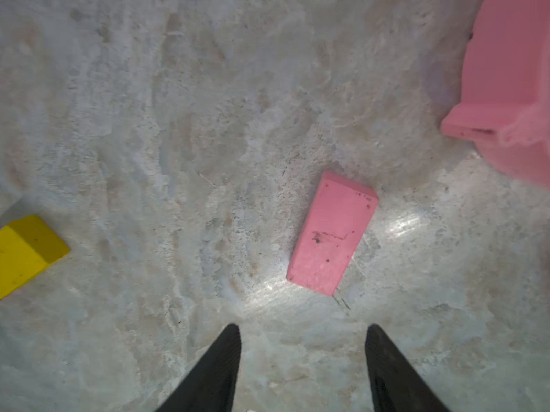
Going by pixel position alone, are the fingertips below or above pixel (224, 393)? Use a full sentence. The fingertips appear above pixel (224, 393) in the image.
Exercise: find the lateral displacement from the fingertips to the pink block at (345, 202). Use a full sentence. Measured sideways from the fingers, the position of the pink block at (345, 202) is 19 mm to the right.
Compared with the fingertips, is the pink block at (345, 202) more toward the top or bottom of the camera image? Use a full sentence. The pink block at (345, 202) is closer to the top edge than the fingertips.
